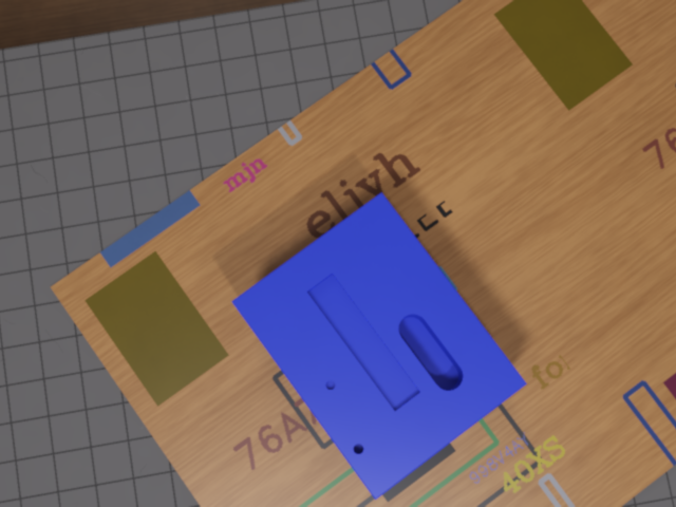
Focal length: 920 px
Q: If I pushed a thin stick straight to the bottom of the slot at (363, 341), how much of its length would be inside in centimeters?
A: 0.4
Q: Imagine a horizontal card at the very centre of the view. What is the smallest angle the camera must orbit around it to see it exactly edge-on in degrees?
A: 82
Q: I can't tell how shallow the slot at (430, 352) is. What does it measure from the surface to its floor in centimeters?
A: 2.1
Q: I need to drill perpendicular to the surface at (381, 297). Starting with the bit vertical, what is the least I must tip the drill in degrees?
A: 0
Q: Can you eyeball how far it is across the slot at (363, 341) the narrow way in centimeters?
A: 1.6
